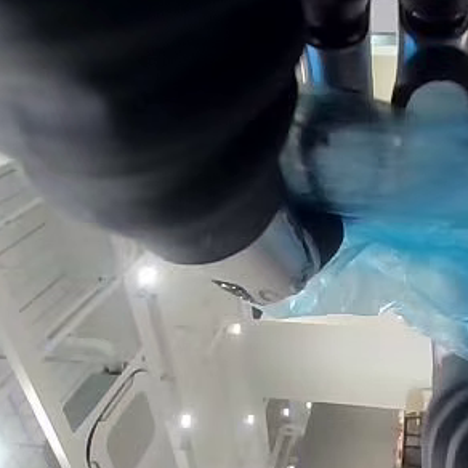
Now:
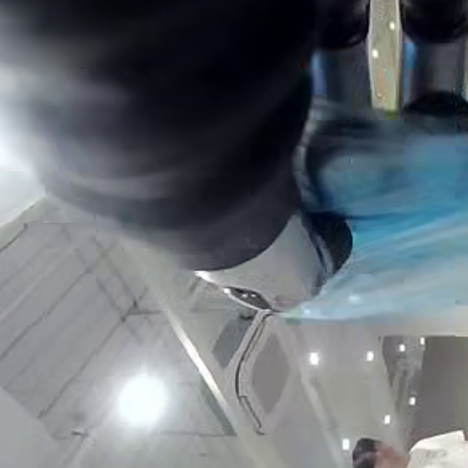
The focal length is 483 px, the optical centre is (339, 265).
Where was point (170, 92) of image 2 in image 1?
on the gripper
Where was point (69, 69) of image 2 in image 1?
on the gripper
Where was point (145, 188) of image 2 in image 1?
on the gripper
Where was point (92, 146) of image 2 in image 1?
on the gripper
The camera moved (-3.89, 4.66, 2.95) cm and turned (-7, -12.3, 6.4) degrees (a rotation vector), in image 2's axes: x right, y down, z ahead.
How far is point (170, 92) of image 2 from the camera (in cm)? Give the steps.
Same point in image 1: it moves with the camera, so can't triangulate
Depth by eye: about 5.0 cm
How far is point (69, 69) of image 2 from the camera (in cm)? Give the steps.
Same point in image 1: it moves with the camera, so can't triangulate
Depth by eye: about 4.6 cm
